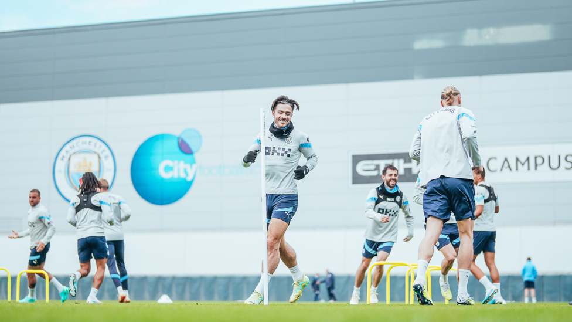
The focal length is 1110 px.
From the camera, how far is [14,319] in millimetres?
6504

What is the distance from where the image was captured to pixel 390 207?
58.7 feet

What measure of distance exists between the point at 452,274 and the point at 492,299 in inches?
812

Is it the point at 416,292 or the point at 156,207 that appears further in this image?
the point at 156,207

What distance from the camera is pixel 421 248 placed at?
10.6m

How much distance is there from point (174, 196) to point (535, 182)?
12.7m

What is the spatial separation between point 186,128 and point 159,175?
193cm

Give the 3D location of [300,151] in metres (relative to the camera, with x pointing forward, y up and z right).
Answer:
(13.38, 0.12, 0.17)

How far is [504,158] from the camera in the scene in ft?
115

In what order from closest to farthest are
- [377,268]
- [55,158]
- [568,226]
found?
1. [377,268]
2. [568,226]
3. [55,158]

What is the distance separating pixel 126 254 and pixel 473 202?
95.4 ft

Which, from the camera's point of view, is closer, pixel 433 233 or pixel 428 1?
pixel 433 233

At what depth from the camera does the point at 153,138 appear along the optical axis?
132 feet

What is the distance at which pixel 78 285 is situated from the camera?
38.3 meters

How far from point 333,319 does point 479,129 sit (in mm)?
30203

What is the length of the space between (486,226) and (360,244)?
18778 mm

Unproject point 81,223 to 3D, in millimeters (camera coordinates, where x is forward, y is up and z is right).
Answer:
(18609, -1041, -3422)

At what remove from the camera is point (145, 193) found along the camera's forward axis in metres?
39.7

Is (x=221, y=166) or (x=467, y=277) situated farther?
(x=221, y=166)

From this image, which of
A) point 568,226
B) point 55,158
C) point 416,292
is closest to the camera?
point 416,292

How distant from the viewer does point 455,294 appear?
1302 inches

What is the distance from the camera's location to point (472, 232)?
11180mm

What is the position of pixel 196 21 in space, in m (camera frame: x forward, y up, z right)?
(40.59, 5.08, -3.27)
